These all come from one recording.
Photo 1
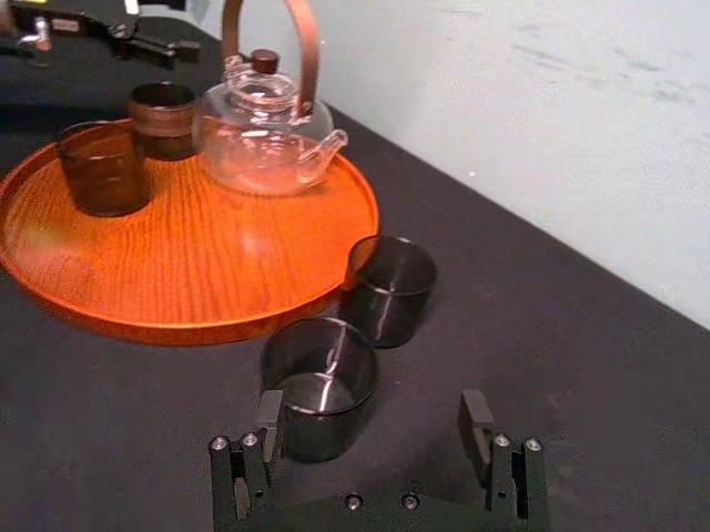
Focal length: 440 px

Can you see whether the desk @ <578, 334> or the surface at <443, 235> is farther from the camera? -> The surface at <443, 235>, it's more distant.
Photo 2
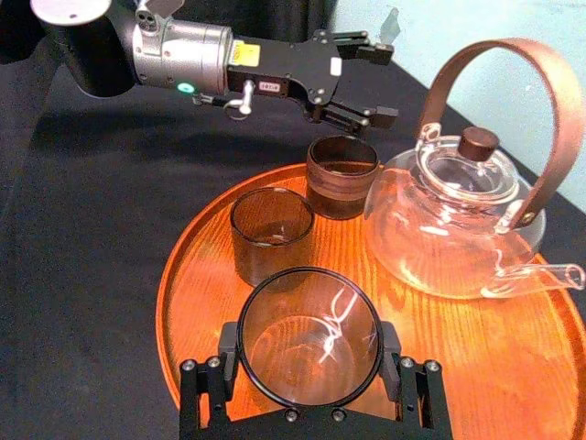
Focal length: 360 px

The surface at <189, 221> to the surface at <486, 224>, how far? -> My estimate is 10.4 inches.
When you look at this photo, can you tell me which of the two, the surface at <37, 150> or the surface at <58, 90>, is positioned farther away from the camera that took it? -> It's the surface at <58, 90>.
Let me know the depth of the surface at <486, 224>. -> 10.2 inches from the camera.
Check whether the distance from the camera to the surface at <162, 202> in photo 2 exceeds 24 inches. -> No
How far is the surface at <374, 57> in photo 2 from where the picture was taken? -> Estimated at 13.7 inches.
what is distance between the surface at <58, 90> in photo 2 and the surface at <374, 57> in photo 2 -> Straight line: 19.5 inches.
